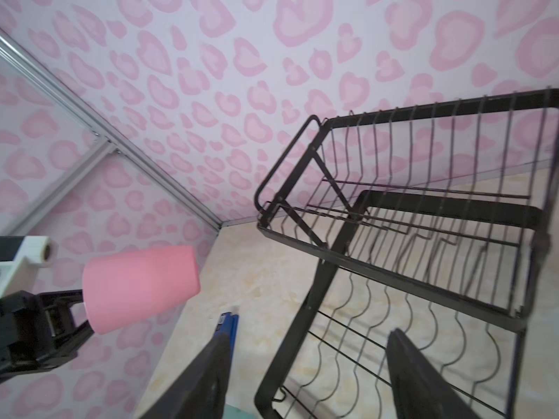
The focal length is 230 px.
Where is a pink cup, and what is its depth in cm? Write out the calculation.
Pixel: (140, 287)
Edges: (133, 251), (147, 318)
Size in pixels = √((147 - 133)² + (318 - 251)²) = 68 px
True size ≈ 7.0 cm
Distance = focal length × true size / size in pixels = 230 × 7.0 / 68 = 23.7 cm
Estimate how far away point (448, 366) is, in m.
0.308
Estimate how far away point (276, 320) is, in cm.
50.6
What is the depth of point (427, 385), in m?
0.065
